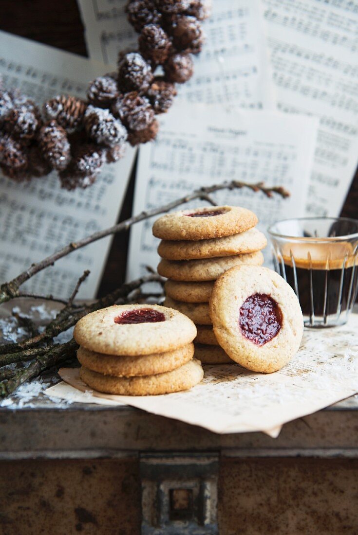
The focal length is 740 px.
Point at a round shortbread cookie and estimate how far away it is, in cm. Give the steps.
Position in the image: (131, 333)
Opposite edges: (73, 331), (196, 328)
Span in the image = √((196 - 73)² + (331 - 328)²) = 123 px
True span ≈ 6.4 cm
Distance from the camera = focal length · true span / span in the image = 740 · 6.4 / 123 = 38.5 cm
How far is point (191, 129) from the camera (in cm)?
54.8
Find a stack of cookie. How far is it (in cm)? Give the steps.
Position in the image: (204, 262)
Opposite edges: (196, 356), (215, 207)
Span in the image = √((215 - 196)² + (356 - 207)²) = 150 px
True span ≈ 8.6 cm
Distance from the camera = focal length · true span / span in the image = 740 · 8.6 / 150 = 42.4 cm
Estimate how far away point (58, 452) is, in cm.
37.1
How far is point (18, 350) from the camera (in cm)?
42.3
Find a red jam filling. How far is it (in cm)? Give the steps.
Position in the image: (260, 319)
Opposite edges: (260, 294), (260, 345)
Span in the image = 345 - 294 = 51 px
True span ≈ 2.9 cm
Distance from the camera = focal length · true span / span in the image = 740 · 2.9 / 51 = 42.1 cm
